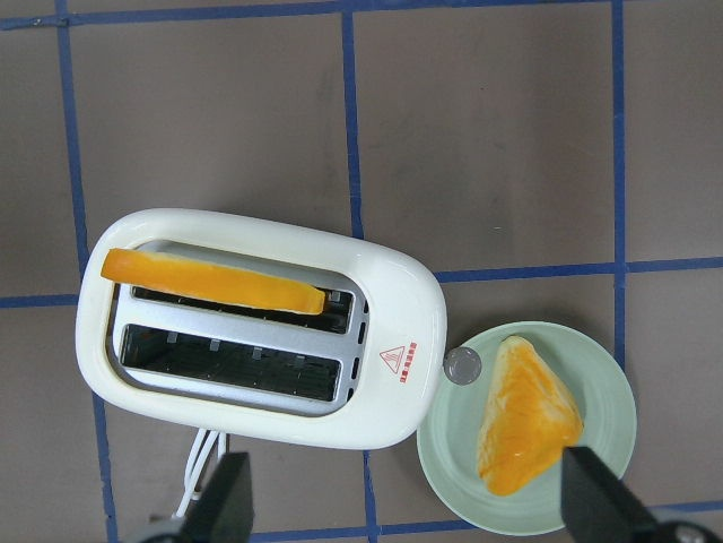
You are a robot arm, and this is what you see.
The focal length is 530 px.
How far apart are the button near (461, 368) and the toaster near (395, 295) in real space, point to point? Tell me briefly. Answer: Around 0.067 metres.
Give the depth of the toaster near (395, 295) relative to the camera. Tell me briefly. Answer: About 0.313 metres.
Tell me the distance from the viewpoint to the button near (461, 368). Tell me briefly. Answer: About 0.335 metres from the camera.
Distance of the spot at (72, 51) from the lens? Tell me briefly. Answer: 0.449 metres, roughly.
